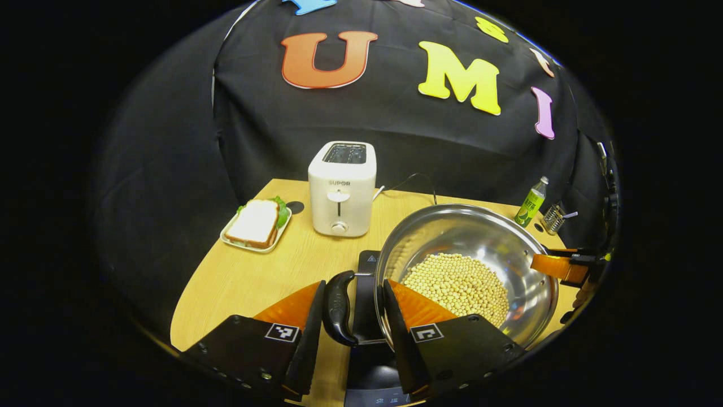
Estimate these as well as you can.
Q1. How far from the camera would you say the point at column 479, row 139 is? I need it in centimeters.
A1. That's 50.1 cm.

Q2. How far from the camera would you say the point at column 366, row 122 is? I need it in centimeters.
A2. That's 51.7 cm.

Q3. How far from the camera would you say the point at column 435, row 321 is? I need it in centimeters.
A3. That's 7.6 cm.

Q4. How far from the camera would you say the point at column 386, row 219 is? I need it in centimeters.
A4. That's 43.3 cm.

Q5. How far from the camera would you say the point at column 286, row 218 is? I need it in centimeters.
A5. That's 37.0 cm.

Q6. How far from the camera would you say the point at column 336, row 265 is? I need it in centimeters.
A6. That's 30.5 cm.

